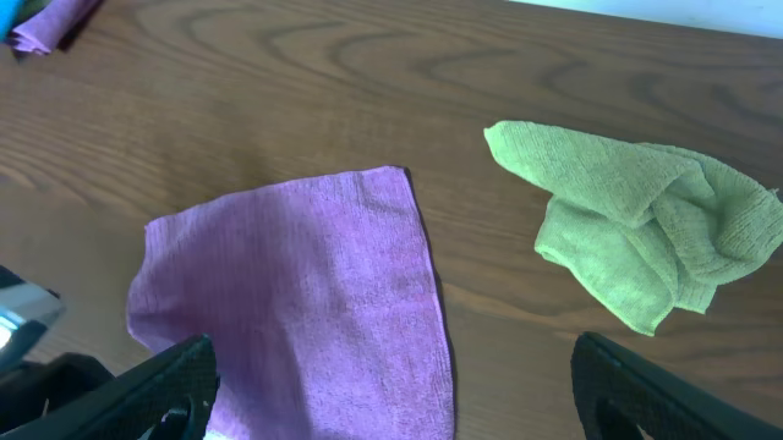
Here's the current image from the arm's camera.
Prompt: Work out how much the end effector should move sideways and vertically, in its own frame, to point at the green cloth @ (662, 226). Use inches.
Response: In the tool frame, pointing the fingers straight at the green cloth @ (662, 226) calls for a shift of 9.3 in right and 3.0 in down.

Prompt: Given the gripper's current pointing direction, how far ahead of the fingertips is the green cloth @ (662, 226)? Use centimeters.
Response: 23.6 cm along the approach axis.

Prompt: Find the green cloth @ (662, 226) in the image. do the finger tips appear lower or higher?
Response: The finger tips are lower in the image.

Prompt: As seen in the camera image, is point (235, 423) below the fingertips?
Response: Yes.

